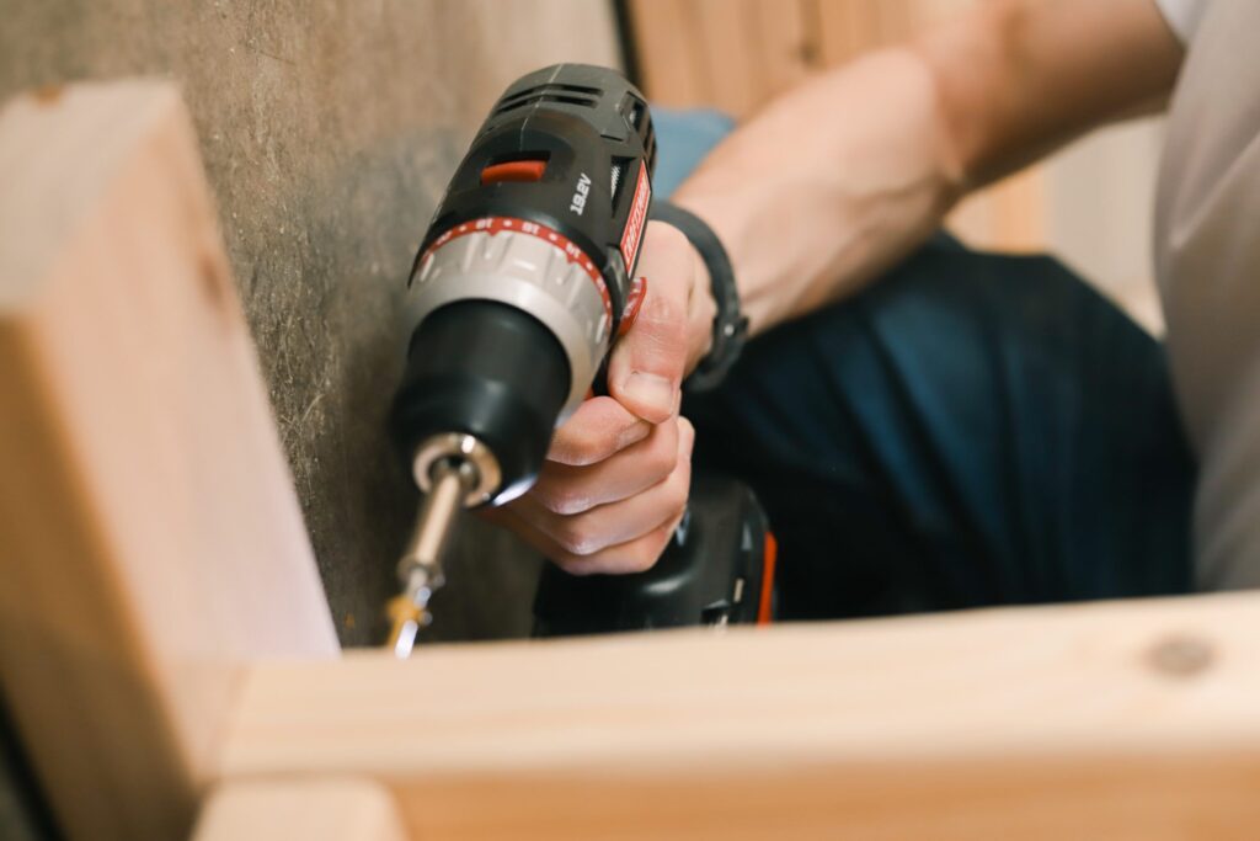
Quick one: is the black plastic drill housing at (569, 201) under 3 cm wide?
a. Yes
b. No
b
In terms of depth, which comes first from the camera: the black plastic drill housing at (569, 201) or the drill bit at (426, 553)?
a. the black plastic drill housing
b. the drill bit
b
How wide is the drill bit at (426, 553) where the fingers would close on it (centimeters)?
0.9 cm
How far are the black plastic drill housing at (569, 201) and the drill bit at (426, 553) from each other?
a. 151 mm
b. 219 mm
a
